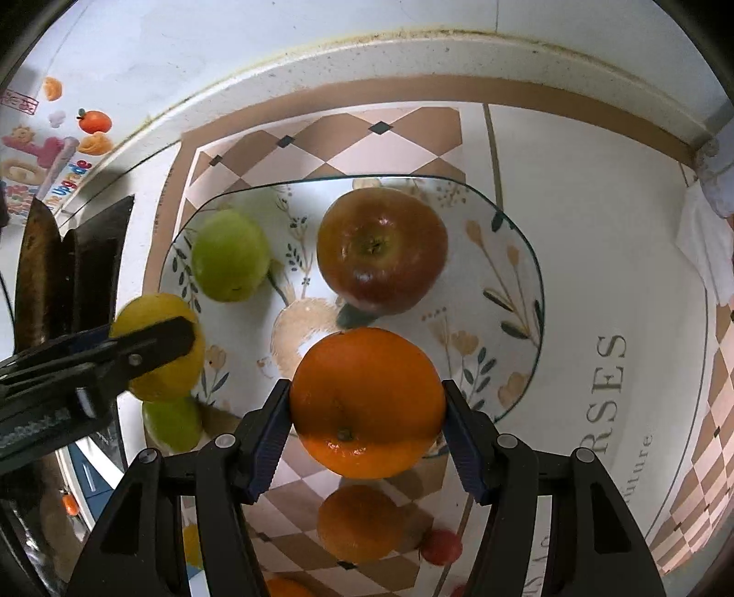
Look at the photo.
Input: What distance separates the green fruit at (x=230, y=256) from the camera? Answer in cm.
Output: 14.8cm
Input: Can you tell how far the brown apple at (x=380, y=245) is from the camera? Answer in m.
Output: 0.114m
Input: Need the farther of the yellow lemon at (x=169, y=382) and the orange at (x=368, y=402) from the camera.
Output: the yellow lemon
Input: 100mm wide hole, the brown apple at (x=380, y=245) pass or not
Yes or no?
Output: yes
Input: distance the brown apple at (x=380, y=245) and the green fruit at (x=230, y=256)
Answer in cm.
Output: 9.0cm
